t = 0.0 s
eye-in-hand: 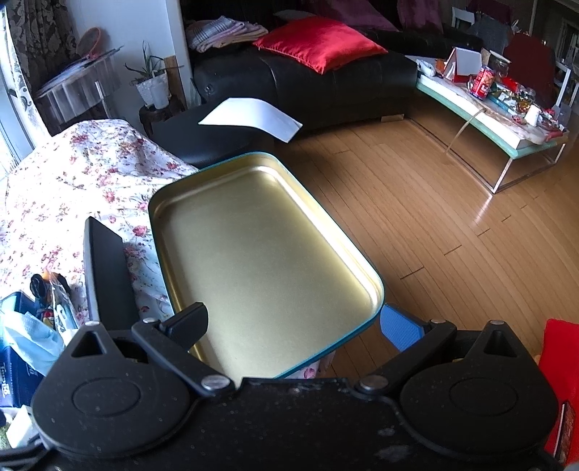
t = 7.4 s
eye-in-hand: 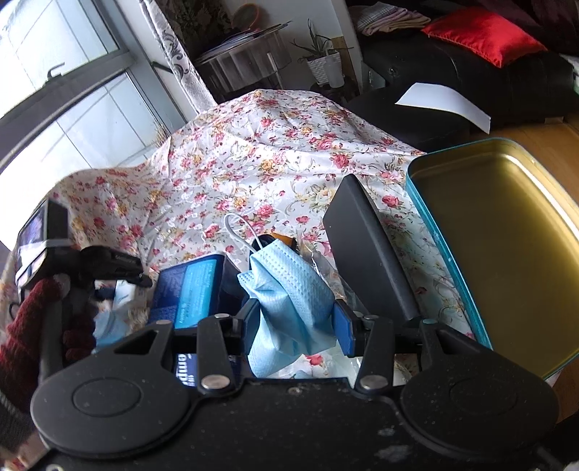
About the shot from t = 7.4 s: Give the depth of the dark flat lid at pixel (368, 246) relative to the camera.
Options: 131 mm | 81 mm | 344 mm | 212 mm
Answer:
212 mm
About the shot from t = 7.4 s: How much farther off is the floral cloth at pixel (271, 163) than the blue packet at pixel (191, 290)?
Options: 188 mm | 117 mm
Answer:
188 mm
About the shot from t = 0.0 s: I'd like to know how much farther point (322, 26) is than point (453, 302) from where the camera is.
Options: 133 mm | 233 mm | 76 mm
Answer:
233 mm
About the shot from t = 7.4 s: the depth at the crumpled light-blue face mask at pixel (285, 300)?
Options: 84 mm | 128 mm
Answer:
128 mm
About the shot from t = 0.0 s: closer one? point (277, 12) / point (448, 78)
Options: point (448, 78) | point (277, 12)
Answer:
point (448, 78)
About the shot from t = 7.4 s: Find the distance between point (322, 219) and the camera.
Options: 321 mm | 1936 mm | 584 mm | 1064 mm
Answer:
321 mm
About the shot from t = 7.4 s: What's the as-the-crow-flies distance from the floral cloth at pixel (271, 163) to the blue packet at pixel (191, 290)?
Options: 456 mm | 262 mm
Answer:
262 mm
